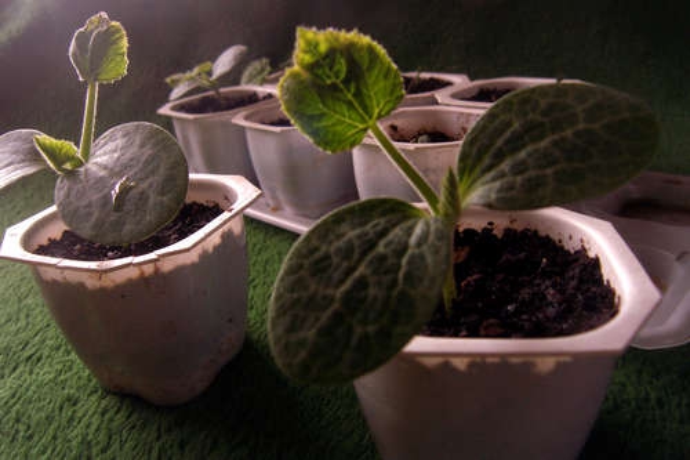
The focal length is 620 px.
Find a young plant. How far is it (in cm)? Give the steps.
Position in the image: (406, 241)
Opposite edges: (271, 304), (596, 86)
Size in pixels = √((596 - 271)² + (304 - 86)²) = 391 px
Physical size ≈ 8.3 cm
Distance = focal length · physical size / size in pixels = 620 · 8.3 / 391 = 13.2 cm
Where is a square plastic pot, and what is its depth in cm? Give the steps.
Position in the image: (416, 154)
Opposite edges: (358, 185), (479, 109)
Size in pixels = √((479 - 358)² + (185 - 109)²) = 143 px
Physical size ≈ 5.8 cm
Distance = focal length · physical size / size in pixels = 620 · 5.8 / 143 = 25.1 cm
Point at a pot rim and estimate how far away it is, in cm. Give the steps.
Position in the image: (578, 343)
Opposite edges: (405, 354), (639, 265)
Size in pixels = √((639 - 405)² + (354 - 265)²) = 250 px
Physical size ≈ 5.3 cm
Distance = focal length · physical size / size in pixels = 620 · 5.3 / 250 = 13.1 cm
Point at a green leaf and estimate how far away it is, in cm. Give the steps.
Position in the image: (555, 147)
Opposite edges: (458, 170), (656, 122)
Size in pixels = √((656 - 458)² + (170 - 122)²) = 204 px
Physical size ≈ 4.4 cm
Distance = focal length · physical size / size in pixels = 620 · 4.4 / 204 = 13.4 cm
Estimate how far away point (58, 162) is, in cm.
19.9
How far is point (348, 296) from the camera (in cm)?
12.6
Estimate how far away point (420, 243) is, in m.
0.13
